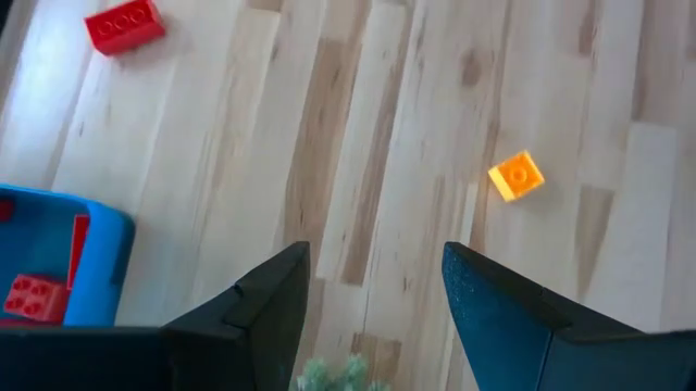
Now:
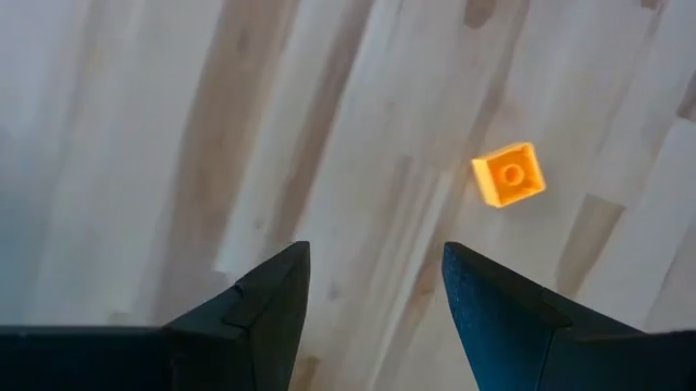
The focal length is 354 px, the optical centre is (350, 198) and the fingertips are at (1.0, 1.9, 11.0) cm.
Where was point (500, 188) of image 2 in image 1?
[512, 186]
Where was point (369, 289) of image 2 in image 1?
[431, 279]
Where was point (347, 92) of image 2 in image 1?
[392, 141]
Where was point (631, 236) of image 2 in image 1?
[626, 213]
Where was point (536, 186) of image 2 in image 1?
[537, 180]
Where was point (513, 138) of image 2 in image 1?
[514, 152]
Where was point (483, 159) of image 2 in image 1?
[495, 168]
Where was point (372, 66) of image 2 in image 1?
[406, 122]
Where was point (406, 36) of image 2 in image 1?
[425, 100]
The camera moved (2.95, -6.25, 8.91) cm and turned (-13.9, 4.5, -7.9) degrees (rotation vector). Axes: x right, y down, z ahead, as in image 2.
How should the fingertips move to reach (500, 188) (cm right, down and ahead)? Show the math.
In image 1: (512, 186)
Lens distortion: small
Corrected for the turn = (512, 186) rotated by (13.9, -4.5, 7.9) degrees = (490, 121)
Disparity in y = 121 - 188 = -67 px
Pixels from centre = 121 - 198 = -77 px
Depth = (focal length * move down - pixels from centre * move ahead) / disparity = (354 * (-6.25) - (-77) * 8.91) / (-67) = (-2212.5 - (-686.07)) / (-67) = -1526.43 / (-67) = 22.8 cm
Right of the camera = (x - centre x) * depth / focal length = (500 - 350) * 22.8 / 354 = 9.7 cm
Down from the camera = (y - centre y) * depth / focal length = (188 - 198) * 22.8 / 354 = -0.6 cm
Offset = (right, down, depth) - fingertips = (9.7, -0.6, 22.8) - (1.0, 1.9, 11.0) = (8.7, -2.5, 11.8) cm
Between the fingers? no
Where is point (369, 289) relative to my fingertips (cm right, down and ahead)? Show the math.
In image 1: (431, 279)
Lens distortion: small
Corrected for the turn = (431, 279) rotated by (13.9, -4.5, 7.9) degrees = (395, 199)
Disparity in y = 199 - 289 = -90 px
Pixels from centre = 199 - 198 = 1 px
Depth = (focal length * move down - pixels from centre * move ahead) / disparity = (354 * (-6.25) - 1 * 8.91) / (-90) = (-2212.5 - 8.91) / (-90) = -2221.41 / (-90) = 24.7 cm
Right of the camera = (x - centre x) * depth / focal length = (369 - 350) * 24.7 / 354 = 1.3 cm
Down from the camera = (y - centre y) * depth / focal length = (289 - 198) * 24.7 / 354 = 6.3 cm
Offset = (right, down, depth) - fingertips = (1.3, 6.3, 24.7) - (1.0, 1.9, 11.0) = (0.3, 4.4, 13.7) cm
Between the fingers? no
